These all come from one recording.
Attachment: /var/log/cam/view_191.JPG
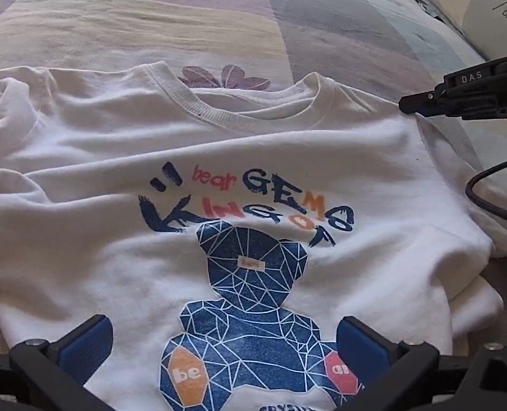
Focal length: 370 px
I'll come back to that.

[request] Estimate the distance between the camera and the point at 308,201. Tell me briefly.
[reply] Depth: 0.256 metres.
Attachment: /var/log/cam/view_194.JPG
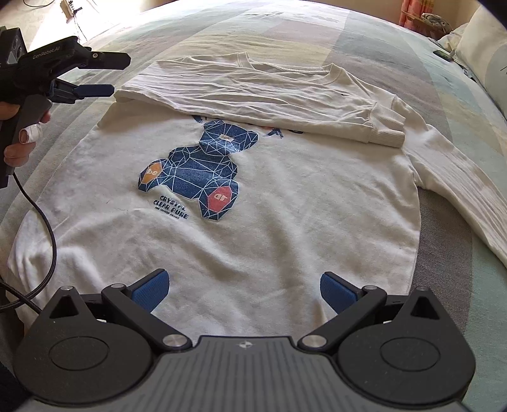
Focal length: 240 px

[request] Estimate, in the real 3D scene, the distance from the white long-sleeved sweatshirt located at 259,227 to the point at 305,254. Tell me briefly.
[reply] It comes to 0.041 metres.
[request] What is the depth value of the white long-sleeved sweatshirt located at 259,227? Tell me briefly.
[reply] Roughly 0.185 metres.
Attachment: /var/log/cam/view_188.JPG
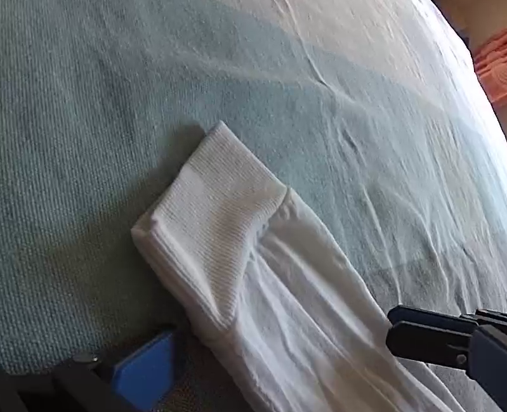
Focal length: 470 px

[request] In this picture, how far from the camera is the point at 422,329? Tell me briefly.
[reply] Depth: 0.224 metres.
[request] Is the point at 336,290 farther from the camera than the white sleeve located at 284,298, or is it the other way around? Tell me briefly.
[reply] The more distant is the point at 336,290.
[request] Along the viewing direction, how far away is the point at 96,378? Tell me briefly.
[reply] Somewhere near 0.087 metres.
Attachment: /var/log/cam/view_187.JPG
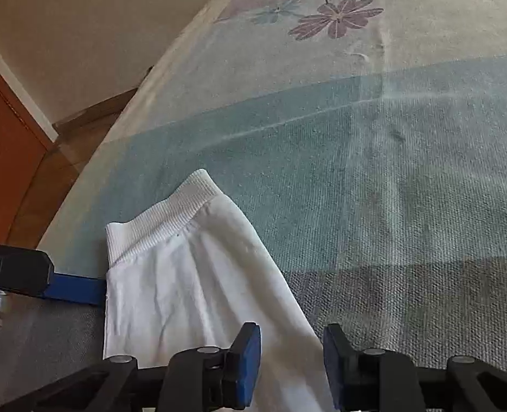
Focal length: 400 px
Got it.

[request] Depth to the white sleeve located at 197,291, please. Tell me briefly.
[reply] 0.211 metres, roughly.
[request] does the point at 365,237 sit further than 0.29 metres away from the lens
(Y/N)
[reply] N.
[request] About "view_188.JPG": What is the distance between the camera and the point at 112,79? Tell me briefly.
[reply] The point at 112,79 sits about 0.176 metres away.
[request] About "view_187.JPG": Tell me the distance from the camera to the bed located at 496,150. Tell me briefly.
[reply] About 0.192 metres from the camera.
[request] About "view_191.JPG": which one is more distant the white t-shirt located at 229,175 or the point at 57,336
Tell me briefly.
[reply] The white t-shirt located at 229,175 is more distant.
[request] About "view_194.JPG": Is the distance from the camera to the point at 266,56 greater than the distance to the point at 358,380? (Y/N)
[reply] Y.
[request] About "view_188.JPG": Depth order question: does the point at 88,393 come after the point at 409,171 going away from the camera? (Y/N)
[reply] N.
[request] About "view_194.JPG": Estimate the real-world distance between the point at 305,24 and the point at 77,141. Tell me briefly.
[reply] 0.641 metres or so.
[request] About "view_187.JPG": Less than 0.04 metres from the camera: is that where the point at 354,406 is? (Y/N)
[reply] N.
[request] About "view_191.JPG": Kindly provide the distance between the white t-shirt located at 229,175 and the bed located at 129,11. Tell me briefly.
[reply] Straight line: 0.278 metres.
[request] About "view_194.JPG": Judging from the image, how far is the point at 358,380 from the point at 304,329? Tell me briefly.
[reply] I'd say 0.113 metres.
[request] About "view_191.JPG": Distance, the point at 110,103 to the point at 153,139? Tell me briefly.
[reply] approx 0.050 metres
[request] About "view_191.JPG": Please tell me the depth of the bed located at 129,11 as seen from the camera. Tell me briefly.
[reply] 0.378 metres, roughly.
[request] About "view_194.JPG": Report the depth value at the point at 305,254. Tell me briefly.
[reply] Approximately 0.170 metres.
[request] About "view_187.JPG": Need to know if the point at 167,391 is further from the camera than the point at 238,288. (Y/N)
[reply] N.
